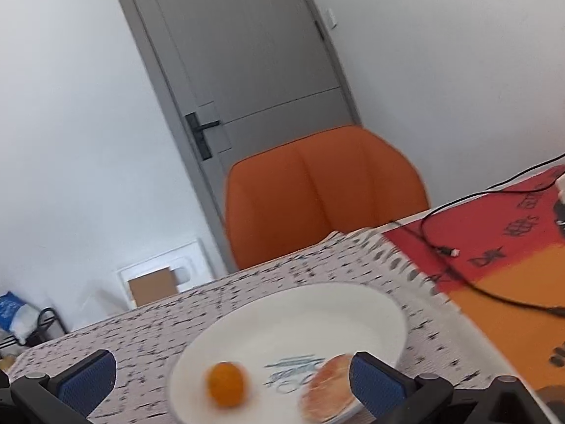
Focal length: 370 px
Suppose the pink-orange grapefruit wedge is dragged straight away from the small orange fruit at (226, 384). Which way does it move in the camera's view, right or left? Answer: right
To find the pink-orange grapefruit wedge in the image after spotting the small orange fruit at (226, 384), should I look right or left? Answer: right
